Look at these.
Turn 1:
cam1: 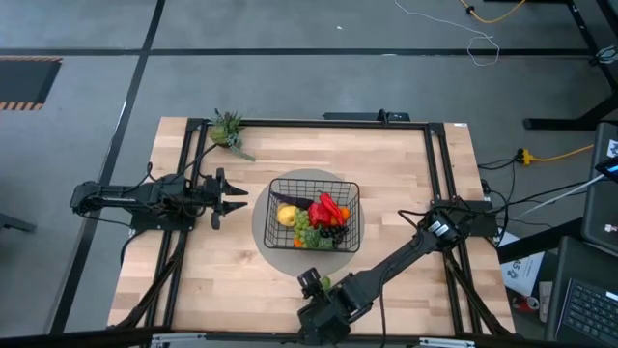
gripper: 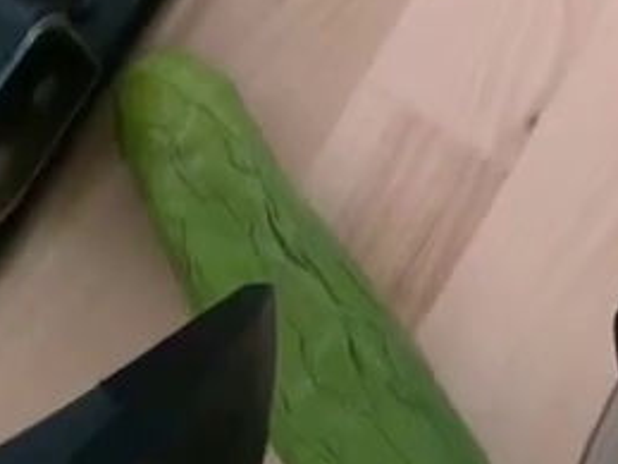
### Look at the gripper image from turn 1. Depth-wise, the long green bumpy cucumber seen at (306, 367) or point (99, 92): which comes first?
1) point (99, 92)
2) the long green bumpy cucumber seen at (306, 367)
2) the long green bumpy cucumber seen at (306, 367)

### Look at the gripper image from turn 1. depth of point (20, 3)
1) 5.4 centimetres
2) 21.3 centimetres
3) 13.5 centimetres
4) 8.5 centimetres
3) 13.5 centimetres

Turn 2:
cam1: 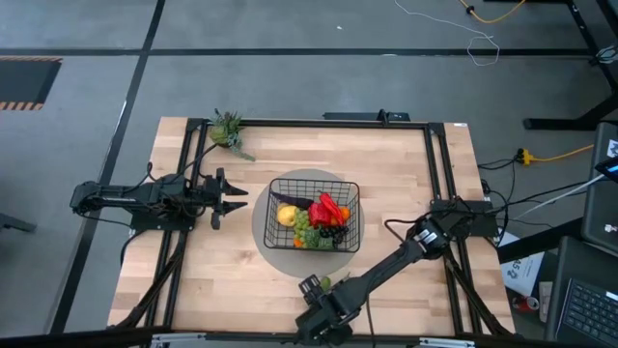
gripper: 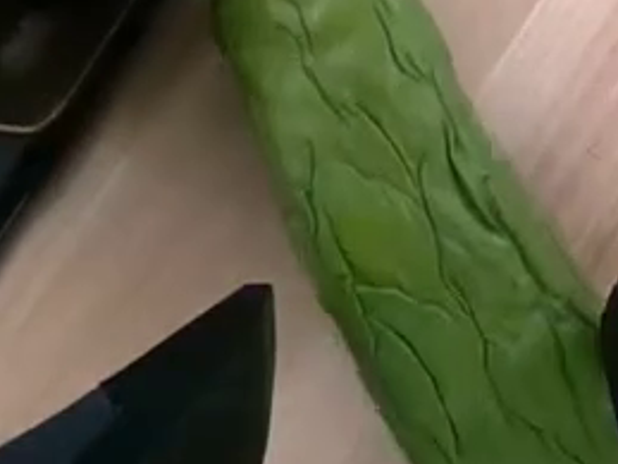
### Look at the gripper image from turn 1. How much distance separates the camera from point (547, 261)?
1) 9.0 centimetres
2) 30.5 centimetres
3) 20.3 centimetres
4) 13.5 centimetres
3) 20.3 centimetres

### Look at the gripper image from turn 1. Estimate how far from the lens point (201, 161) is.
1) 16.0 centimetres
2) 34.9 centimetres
1) 16.0 centimetres

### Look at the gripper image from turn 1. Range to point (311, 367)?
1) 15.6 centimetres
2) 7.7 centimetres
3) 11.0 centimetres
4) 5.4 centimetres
1) 15.6 centimetres

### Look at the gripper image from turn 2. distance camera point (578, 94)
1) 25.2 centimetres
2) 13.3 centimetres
2) 13.3 centimetres

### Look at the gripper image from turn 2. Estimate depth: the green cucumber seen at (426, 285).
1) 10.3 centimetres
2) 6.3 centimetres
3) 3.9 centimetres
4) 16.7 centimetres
1) 10.3 centimetres

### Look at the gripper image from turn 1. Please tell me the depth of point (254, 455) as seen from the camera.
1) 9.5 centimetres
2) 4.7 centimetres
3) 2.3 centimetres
1) 9.5 centimetres

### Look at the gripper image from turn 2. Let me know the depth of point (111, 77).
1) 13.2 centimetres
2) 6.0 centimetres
1) 13.2 centimetres

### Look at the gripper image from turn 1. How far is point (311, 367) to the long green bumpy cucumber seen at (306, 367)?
0.1 centimetres

